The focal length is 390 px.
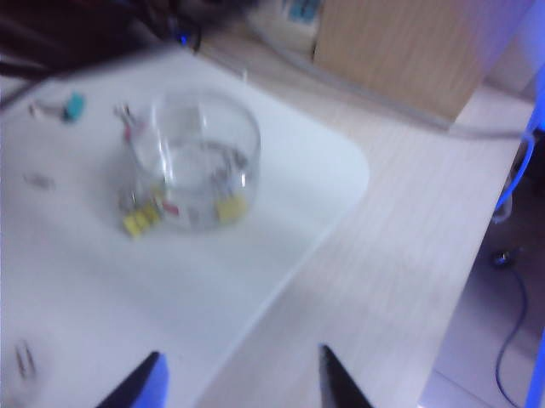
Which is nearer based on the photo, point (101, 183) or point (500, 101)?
point (101, 183)

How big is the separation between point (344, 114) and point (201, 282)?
0.964 feet

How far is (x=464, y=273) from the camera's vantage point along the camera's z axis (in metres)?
0.40

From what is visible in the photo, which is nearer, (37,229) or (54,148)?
(37,229)

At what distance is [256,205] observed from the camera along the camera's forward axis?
345 millimetres

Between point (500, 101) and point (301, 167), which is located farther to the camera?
point (500, 101)

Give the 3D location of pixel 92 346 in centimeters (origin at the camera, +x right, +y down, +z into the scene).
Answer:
(-13.3, 10.0, 27.6)

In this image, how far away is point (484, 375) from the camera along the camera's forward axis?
107.9 cm

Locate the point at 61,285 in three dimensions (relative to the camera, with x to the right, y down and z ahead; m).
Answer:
(-0.165, 0.061, 0.295)

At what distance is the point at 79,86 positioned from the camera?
0.39 metres

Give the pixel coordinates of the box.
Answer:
(200, 161)

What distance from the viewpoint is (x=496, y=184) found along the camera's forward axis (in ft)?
1.50

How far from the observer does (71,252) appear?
30.8 centimetres

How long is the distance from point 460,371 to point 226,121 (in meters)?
1.04

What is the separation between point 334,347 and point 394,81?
0.33 metres

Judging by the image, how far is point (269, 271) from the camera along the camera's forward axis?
31.6cm

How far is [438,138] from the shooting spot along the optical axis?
0.49 meters

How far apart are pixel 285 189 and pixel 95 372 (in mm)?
206
